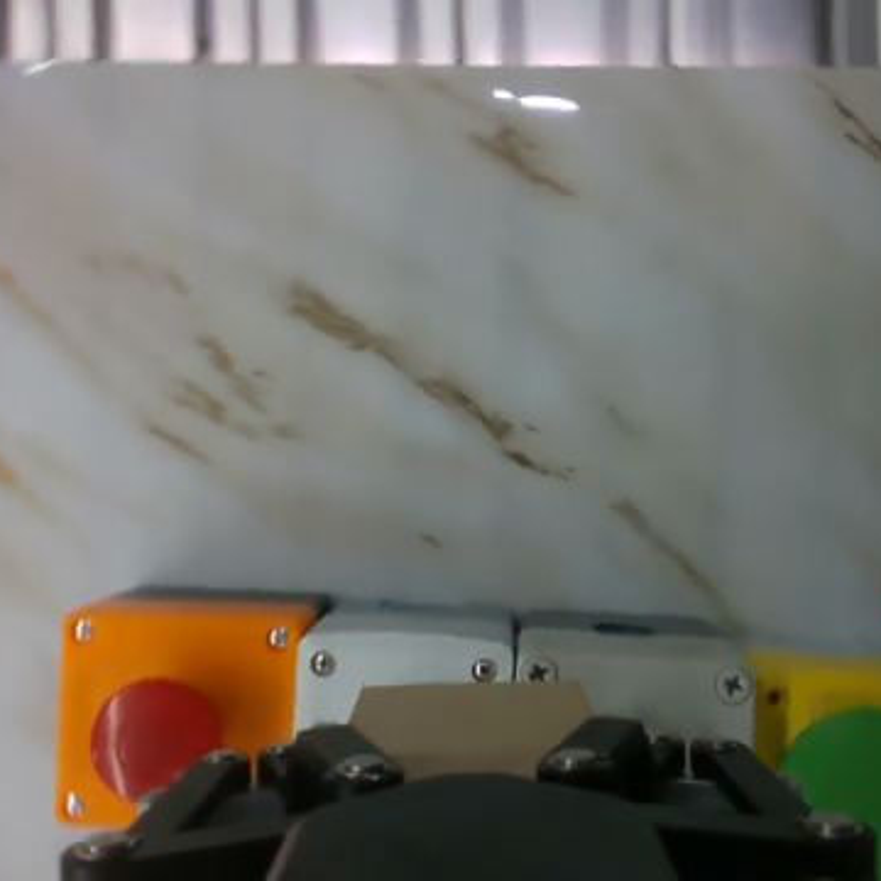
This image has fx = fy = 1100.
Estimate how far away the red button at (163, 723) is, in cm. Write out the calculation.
Actual size ≈ 3.8 cm
Opposite edges: (98, 774), (199, 696)
Apparent size = √((199 − 98)² + (774 − 696)²) = 128 px
Depth = focal length × actual size / apparent size = 1100 × 3.8 / 128 = 32.7 cm
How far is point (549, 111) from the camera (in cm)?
42.5
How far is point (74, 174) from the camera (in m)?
0.429
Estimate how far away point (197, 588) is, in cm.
42.6
